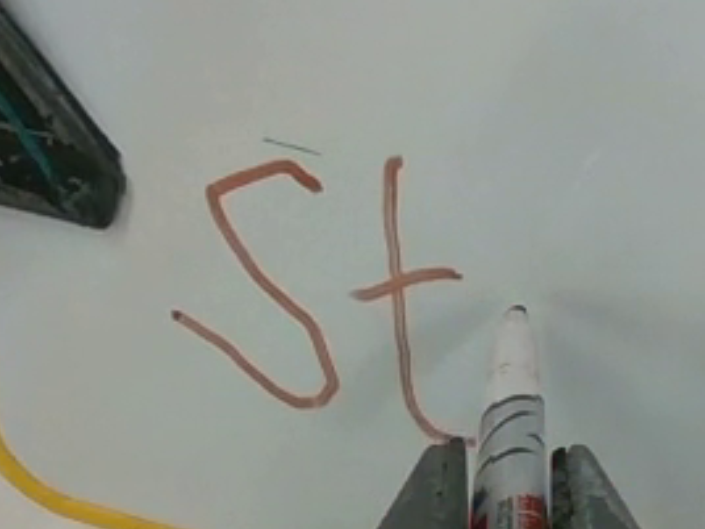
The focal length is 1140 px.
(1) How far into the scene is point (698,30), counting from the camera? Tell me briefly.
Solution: 199 mm, roughly.
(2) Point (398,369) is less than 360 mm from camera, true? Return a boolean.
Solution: True
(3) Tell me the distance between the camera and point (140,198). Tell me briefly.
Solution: Around 252 mm.
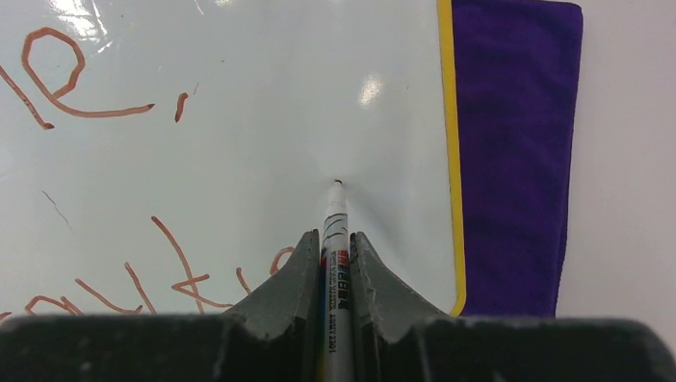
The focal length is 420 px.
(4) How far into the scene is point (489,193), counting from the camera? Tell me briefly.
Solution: 316 mm, roughly.
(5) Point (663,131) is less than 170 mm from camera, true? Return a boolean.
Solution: False
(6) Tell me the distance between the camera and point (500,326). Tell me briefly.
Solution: Around 33 mm.
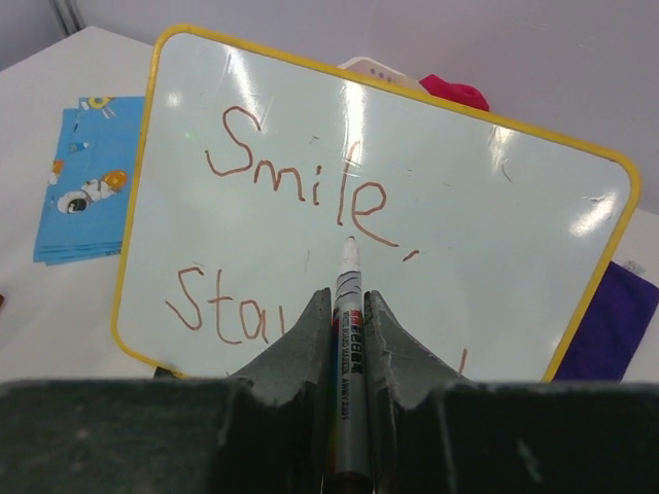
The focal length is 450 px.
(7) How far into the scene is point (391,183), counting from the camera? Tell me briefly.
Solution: 303 mm, roughly.
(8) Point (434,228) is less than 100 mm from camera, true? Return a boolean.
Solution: False
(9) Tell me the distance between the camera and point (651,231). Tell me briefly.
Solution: Around 558 mm.
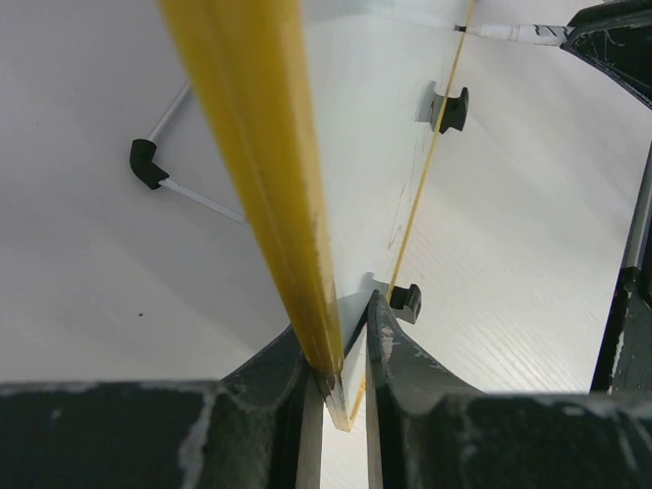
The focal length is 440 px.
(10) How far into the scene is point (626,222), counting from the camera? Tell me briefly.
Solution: 407 mm, roughly.
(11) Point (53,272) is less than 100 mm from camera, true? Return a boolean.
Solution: False
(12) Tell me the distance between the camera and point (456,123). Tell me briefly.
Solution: Around 312 mm.
